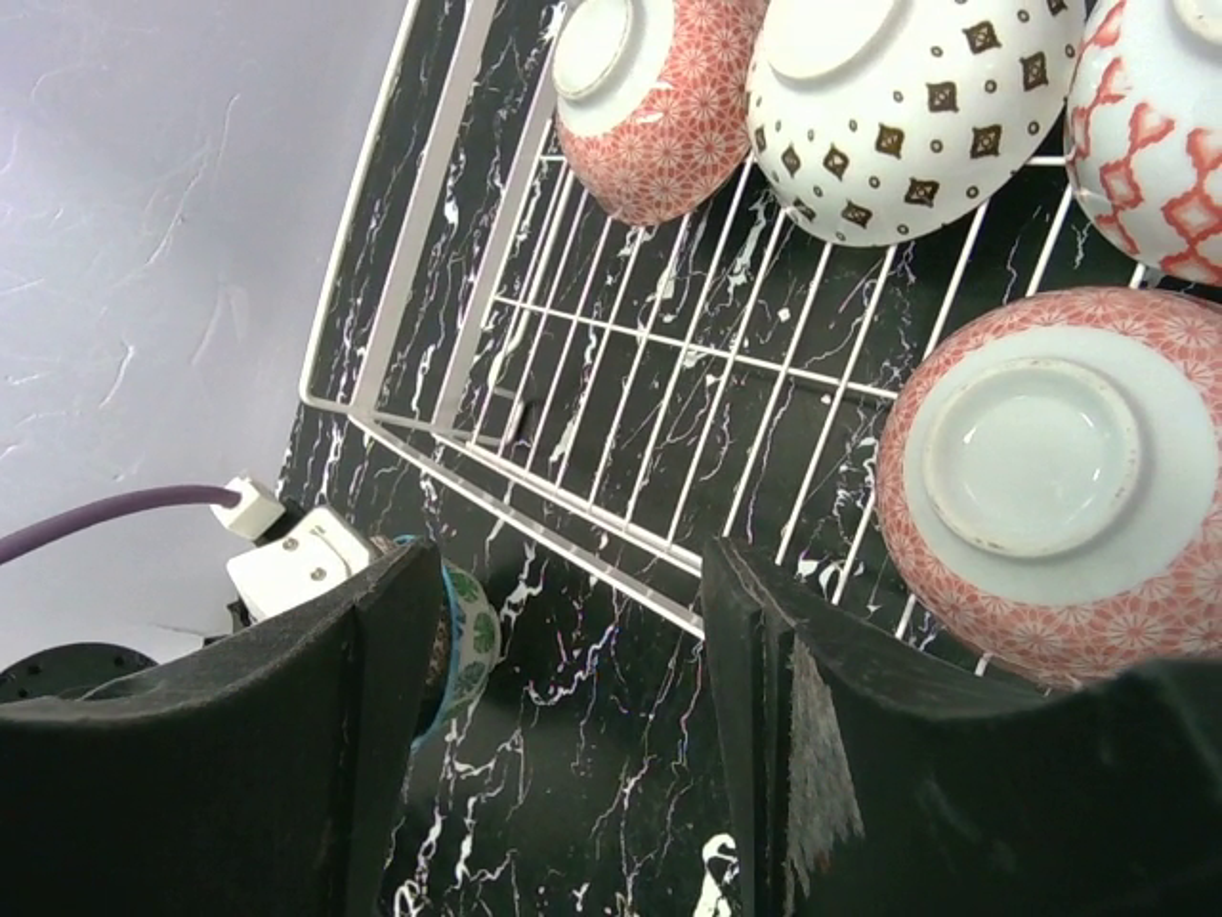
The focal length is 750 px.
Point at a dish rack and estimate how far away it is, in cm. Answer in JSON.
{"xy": [617, 386], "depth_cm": 42.3}
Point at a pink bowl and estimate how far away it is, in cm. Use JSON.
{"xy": [1075, 587], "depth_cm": 17.3}
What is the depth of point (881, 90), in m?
0.230
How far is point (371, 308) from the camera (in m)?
0.645
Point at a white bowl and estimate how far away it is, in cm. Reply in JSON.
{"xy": [898, 109], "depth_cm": 23.0}
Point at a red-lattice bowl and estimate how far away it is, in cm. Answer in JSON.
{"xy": [646, 71], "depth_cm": 30.5}
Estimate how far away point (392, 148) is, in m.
0.661
